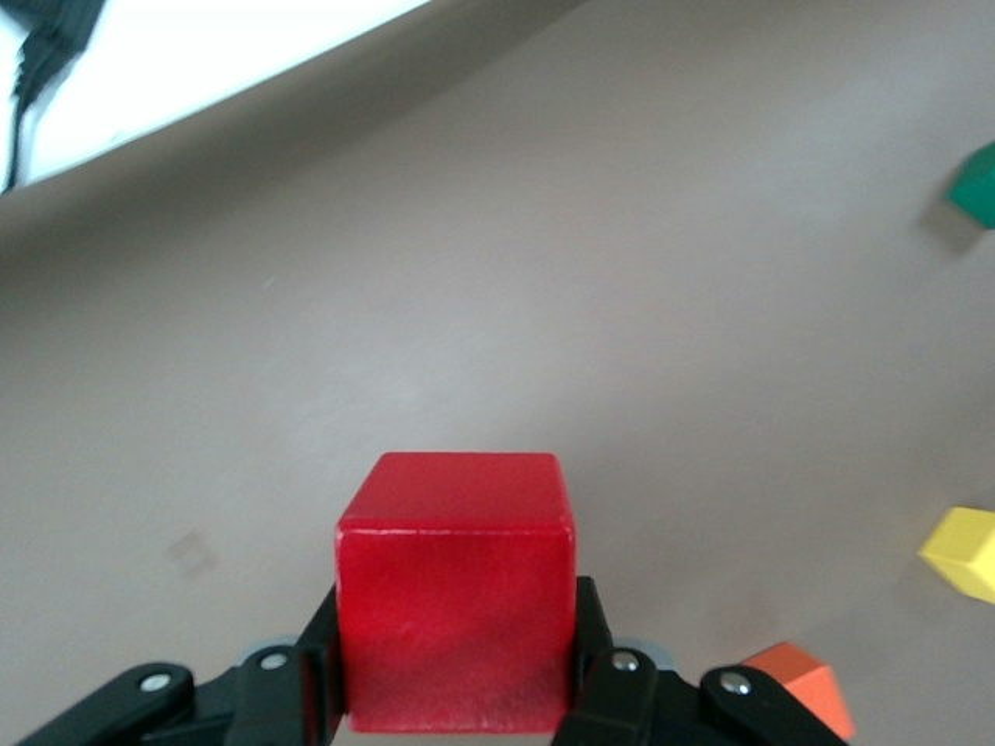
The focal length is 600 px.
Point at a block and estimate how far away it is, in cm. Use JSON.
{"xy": [454, 543], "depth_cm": 12.1}
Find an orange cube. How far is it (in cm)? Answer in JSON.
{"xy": [796, 669], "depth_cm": 41.1}
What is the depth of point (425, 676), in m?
0.124
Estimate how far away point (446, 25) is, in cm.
46.1
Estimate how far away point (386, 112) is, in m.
0.450
